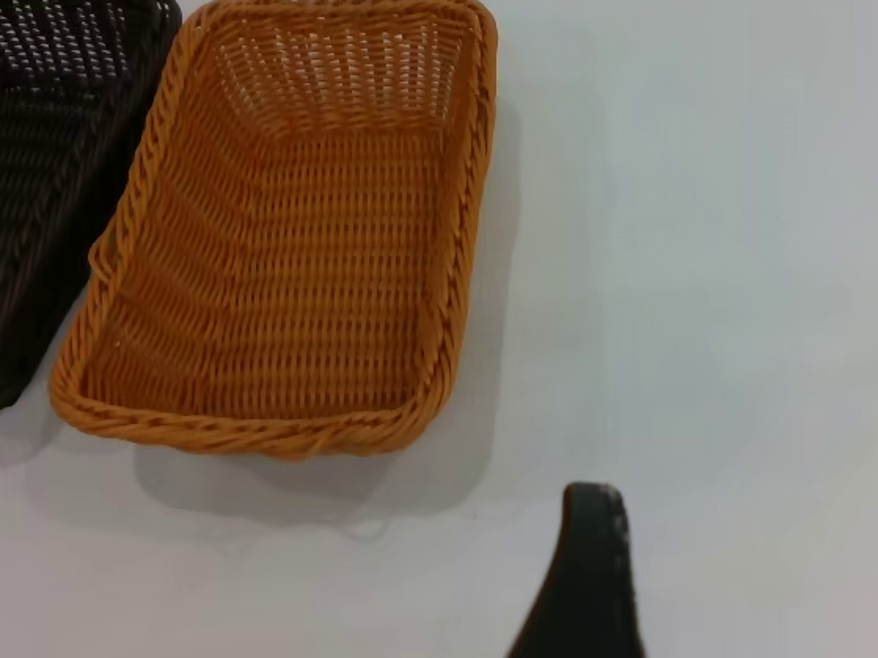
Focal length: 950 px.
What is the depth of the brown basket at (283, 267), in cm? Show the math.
True span ≈ 19.6 cm
Edge pixels: (125, 193), (474, 245)
Apparent span = √((474 − 125)² + (245 − 193)²) = 353 px
Depth = focal length × true span / apparent span = 950 × 19.6 / 353 = 52.7 cm
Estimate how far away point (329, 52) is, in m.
0.61
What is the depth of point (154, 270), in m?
0.52
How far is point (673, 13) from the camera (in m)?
0.66
